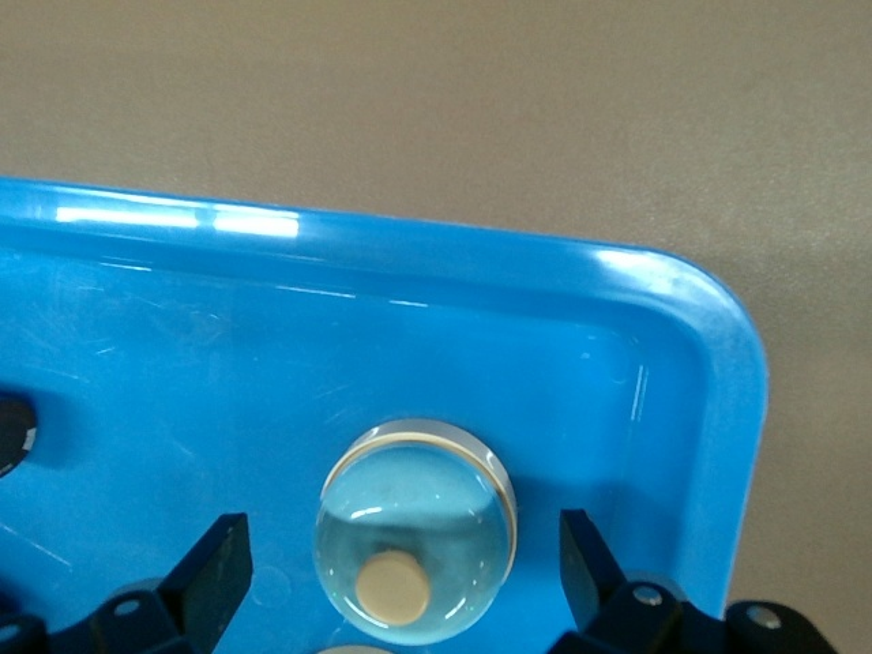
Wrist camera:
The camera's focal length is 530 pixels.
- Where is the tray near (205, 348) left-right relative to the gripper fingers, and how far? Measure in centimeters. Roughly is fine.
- For the tray near (205, 348): 7 cm left.
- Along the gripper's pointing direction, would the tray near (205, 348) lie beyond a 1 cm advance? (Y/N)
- Y
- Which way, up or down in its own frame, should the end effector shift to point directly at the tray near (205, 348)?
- Shift up.
